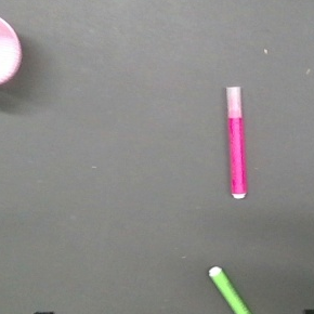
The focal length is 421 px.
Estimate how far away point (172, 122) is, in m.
0.502
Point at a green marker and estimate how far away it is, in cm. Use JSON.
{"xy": [238, 307], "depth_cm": 53.8}
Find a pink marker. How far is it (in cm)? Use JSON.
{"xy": [235, 142], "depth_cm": 49.6}
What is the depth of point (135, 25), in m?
0.478
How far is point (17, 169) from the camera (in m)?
0.517
